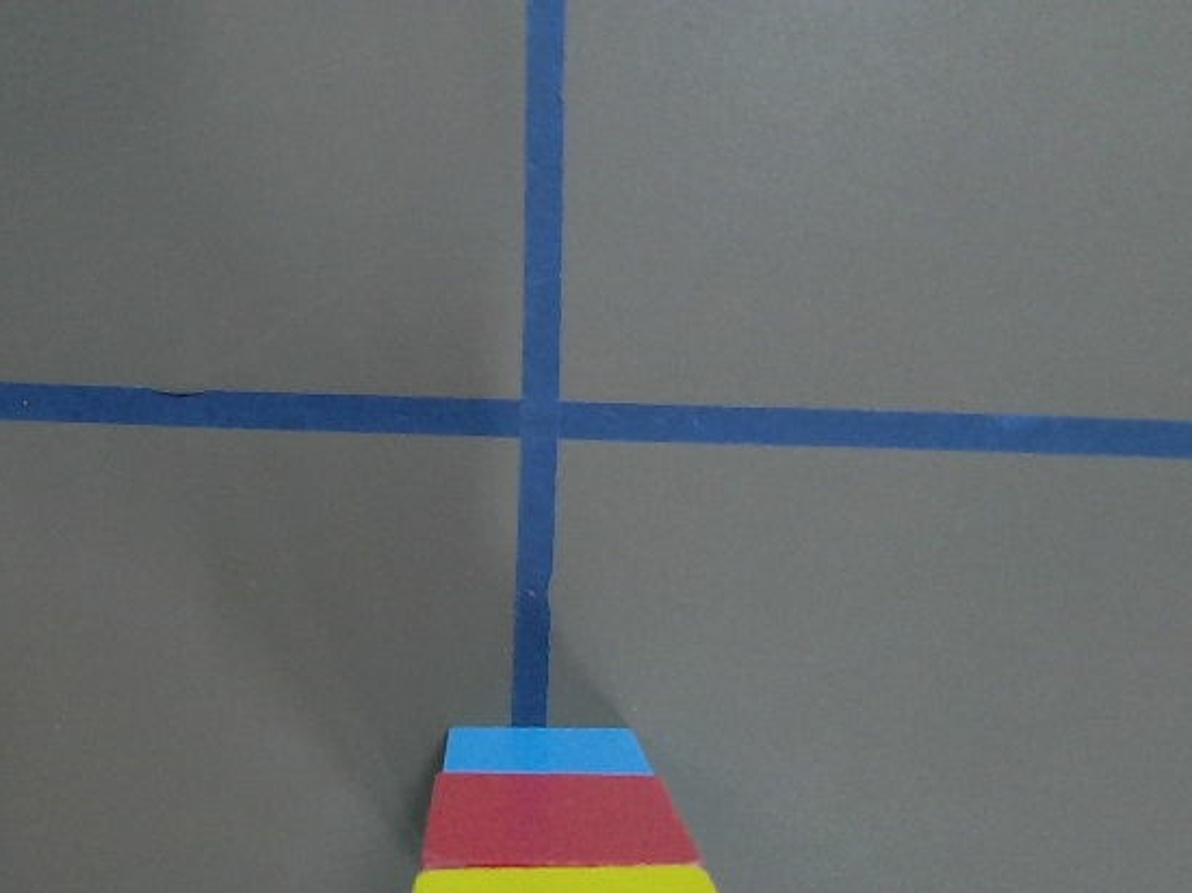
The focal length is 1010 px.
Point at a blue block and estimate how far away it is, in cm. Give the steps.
Location: (477, 748)
Edges: (447, 749), (642, 752)
Size in the image = sqrt((642 - 447)^2 + (752 - 749)^2) = 195 px
Physical size ≈ 4.9 cm
Depth = focal length * physical size / size in the image = 1010 * 4.9 / 195 = 25.4 cm
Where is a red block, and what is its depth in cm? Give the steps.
Location: (490, 818)
Edges: (430, 820), (681, 820)
Size in the image = 681 - 430 = 251 px
Physical size ≈ 5.0 cm
Depth = focal length * physical size / size in the image = 1010 * 5.0 / 251 = 20.1 cm
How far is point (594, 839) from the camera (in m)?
0.192
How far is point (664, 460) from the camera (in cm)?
26.9
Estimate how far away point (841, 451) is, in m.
0.269
